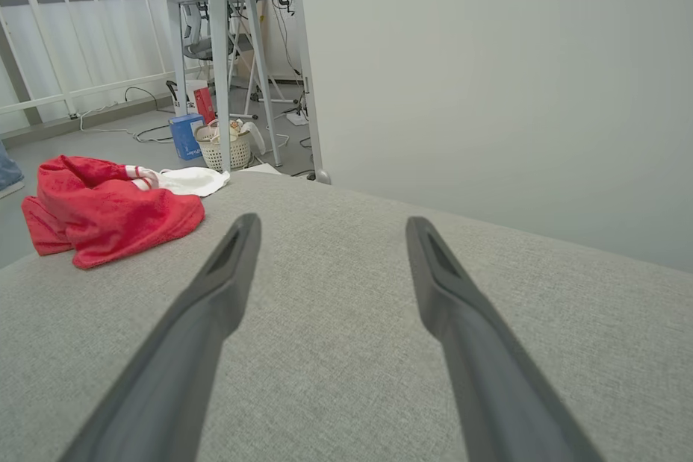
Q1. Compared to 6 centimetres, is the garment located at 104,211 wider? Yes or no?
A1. Yes

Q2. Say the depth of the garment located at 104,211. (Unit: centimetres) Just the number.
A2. 34.4

